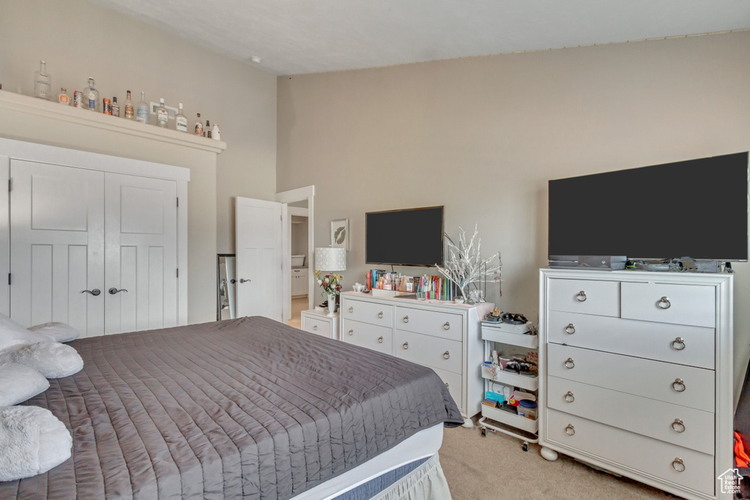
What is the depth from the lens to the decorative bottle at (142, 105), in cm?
348.4
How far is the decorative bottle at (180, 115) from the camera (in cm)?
375.2
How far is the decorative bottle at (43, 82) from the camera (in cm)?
299.4
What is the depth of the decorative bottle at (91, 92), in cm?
319.7
